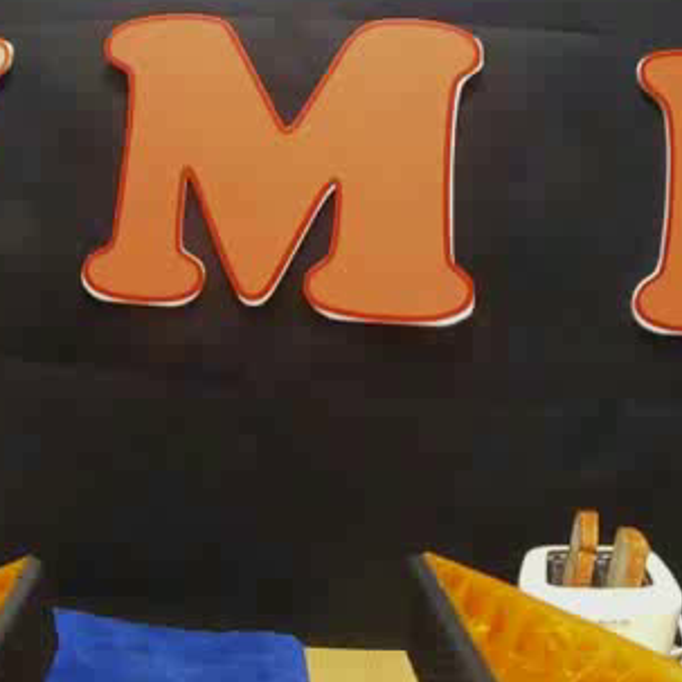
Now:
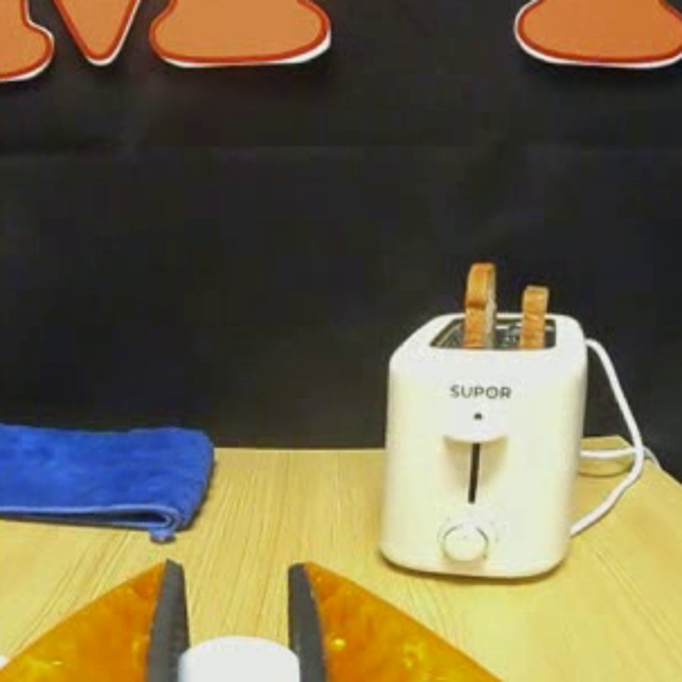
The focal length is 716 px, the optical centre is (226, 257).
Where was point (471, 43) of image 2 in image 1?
[590, 308]
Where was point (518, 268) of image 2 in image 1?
[611, 512]
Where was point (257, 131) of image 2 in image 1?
[391, 375]
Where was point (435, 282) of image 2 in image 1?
[532, 518]
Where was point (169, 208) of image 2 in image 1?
[297, 438]
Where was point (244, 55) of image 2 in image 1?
[393, 314]
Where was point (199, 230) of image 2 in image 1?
[322, 461]
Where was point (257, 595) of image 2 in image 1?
out of view
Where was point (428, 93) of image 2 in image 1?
[549, 351]
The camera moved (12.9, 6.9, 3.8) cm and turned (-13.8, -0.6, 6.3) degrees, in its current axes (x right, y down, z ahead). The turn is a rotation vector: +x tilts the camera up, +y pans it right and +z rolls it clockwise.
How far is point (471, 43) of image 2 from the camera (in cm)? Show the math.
In image 1: (590, 308)
Lens distortion: too large to triangulate
Estimated depth ≈ 52.0 cm
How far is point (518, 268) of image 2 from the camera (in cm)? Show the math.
In image 1: (611, 512)
Lens distortion: too large to triangulate
Estimated depth ≈ 55.6 cm
